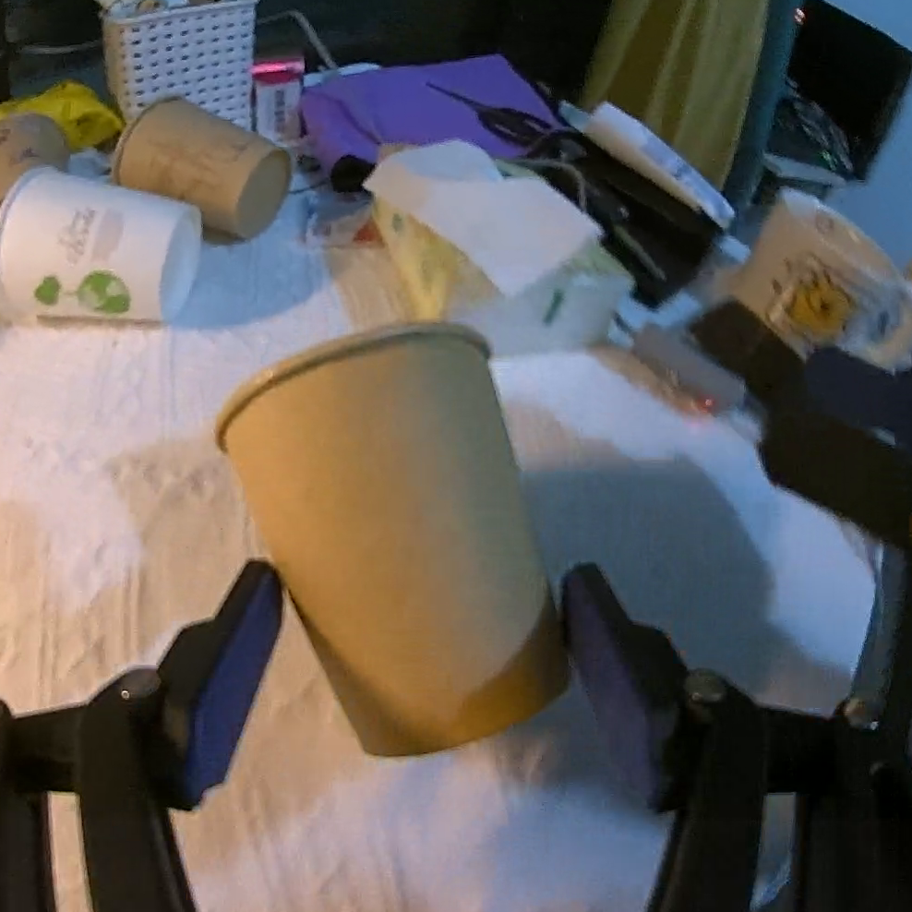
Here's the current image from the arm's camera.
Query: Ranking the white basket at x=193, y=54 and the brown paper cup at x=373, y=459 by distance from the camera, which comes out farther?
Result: white basket
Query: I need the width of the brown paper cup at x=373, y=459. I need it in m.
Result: 0.053
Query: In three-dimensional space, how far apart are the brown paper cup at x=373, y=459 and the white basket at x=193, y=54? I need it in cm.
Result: 35.1
